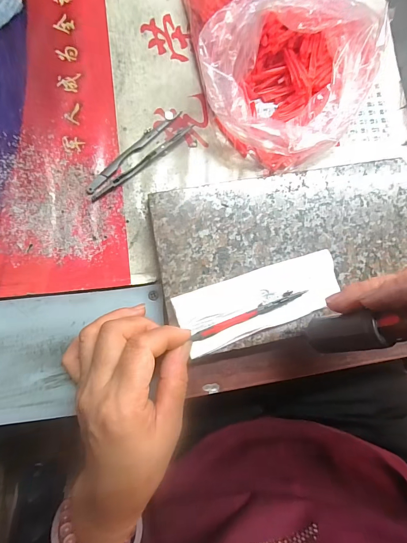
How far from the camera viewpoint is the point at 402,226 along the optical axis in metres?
0.260

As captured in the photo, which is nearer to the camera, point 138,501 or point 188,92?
point 138,501

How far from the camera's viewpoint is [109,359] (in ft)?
0.636

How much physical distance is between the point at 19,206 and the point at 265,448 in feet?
1.083

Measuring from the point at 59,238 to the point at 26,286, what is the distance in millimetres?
46

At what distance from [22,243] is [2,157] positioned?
0.075 metres

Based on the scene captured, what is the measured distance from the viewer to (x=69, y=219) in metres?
0.255

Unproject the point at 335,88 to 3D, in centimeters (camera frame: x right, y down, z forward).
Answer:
(11.6, -15.9, 26.5)

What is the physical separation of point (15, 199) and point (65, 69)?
12.4 cm

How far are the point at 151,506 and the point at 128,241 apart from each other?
27.2 cm

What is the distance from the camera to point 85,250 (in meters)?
0.254

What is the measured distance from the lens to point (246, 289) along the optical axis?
24.0 centimetres

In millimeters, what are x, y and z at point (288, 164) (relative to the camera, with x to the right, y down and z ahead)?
(77, -97, 276)

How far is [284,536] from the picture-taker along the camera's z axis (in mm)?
246

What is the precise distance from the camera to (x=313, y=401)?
0.389m

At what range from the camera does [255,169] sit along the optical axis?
0.278m

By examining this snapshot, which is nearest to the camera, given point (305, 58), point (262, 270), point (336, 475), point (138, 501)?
point (138, 501)

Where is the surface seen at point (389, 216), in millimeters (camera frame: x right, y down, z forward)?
(158, -47, 259)

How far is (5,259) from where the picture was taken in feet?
0.805

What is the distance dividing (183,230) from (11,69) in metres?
0.207

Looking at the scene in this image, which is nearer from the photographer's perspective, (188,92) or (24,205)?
(24,205)

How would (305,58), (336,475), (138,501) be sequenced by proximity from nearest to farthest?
(138,501), (305,58), (336,475)
